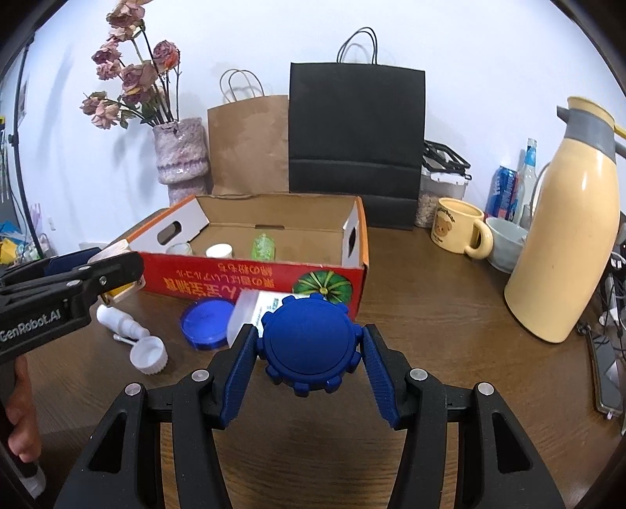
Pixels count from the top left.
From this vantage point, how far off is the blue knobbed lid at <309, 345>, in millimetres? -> 107 mm
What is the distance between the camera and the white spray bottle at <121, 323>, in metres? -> 0.203 m
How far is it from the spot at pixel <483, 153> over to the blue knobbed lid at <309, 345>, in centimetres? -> 62.1 cm
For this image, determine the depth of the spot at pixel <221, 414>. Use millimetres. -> 60 mm
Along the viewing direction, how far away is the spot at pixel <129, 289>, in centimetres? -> 13.4 cm
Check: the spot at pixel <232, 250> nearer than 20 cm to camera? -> no
